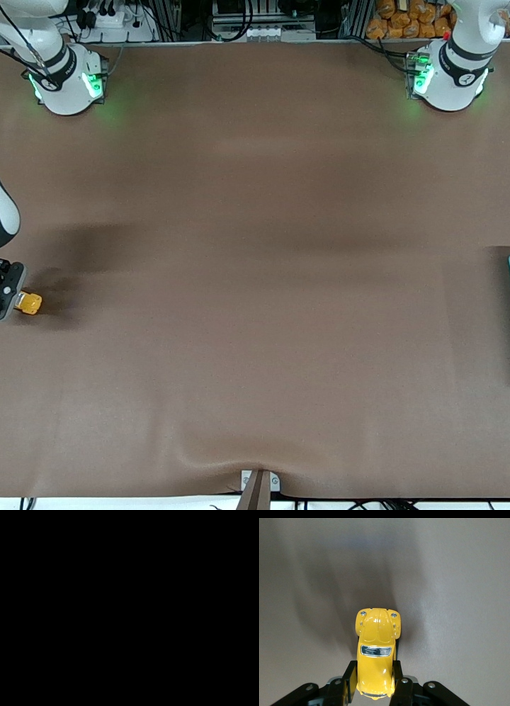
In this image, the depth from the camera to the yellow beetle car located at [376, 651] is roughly 138 mm.
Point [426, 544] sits 145 mm from the camera.
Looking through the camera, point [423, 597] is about 154 mm away.
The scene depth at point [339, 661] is 174 mm.
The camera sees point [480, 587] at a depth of 149 mm.
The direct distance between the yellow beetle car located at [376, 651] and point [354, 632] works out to 41 mm.
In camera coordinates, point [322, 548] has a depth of 152 mm.
